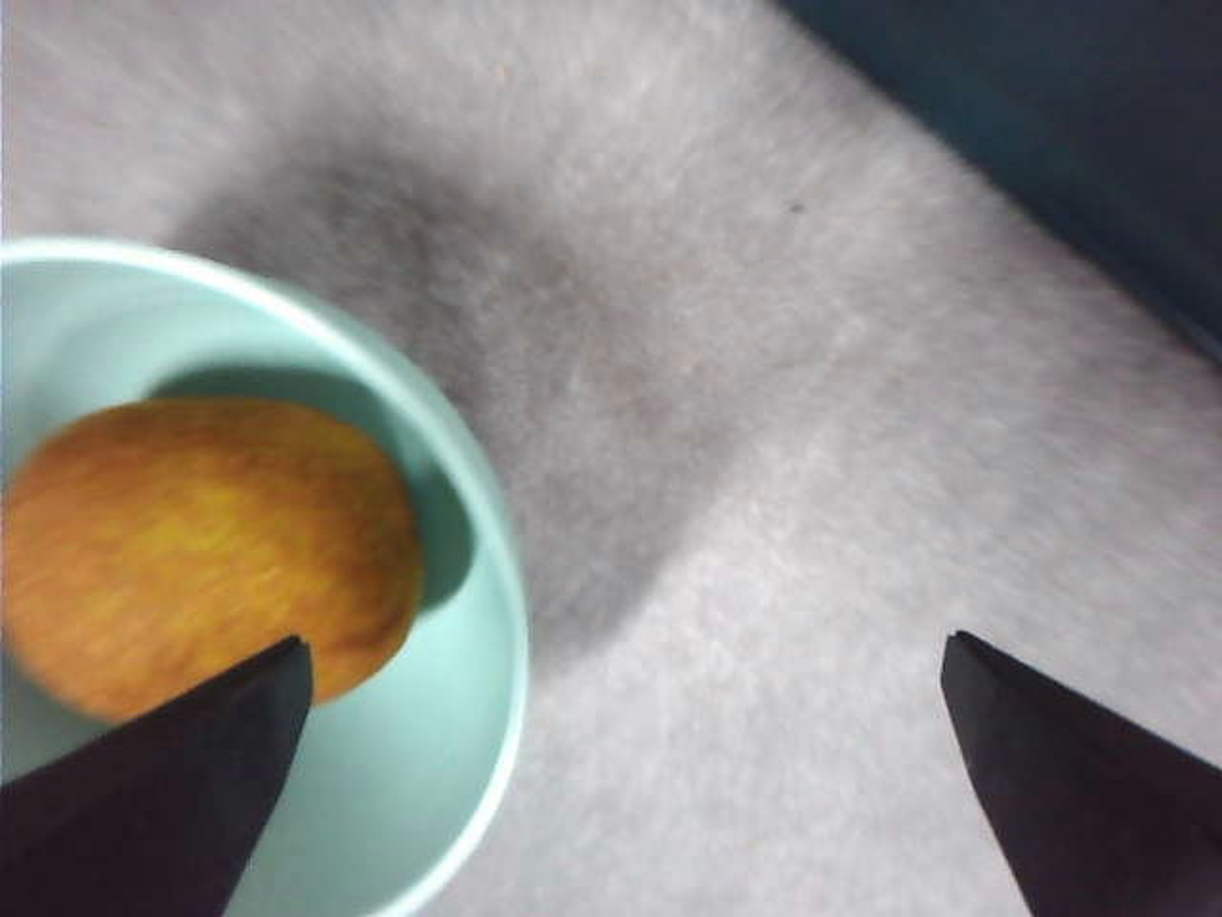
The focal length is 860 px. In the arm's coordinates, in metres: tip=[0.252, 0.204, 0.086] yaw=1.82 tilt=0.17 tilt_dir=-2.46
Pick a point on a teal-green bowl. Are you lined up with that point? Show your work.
Teal-green bowl: pixel (111, 323)
Where the gripper would land: (650, 536)
Error right in the picture ≈ -0.096 m
Error up in the picture ≈ 0.045 m
Picture right, in the arm's axes = (cos(yaw), sin(yaw)) = (cos(1.82), sin(1.82)) = (-0.247, 0.969)
Picture up, in the arm's axes = (-sin(yaw), cos(yaw)) = (-0.969, -0.247)
Move = error right × picture right + error up × picture up = -0.096 × (-0.247, 0.969) + 0.045 × (-0.969, -0.247) = (-0.020, -0.104) m
Goal = tip + move = (0.252, 0.204) + (-0.020, -0.104) = (0.232, 0.100) m
Distance to move = √((-0.020)² + (-0.104)²) = 0.106 m
Lined up (within 0.02 m)? 0.106 ≥ 0.02, so no
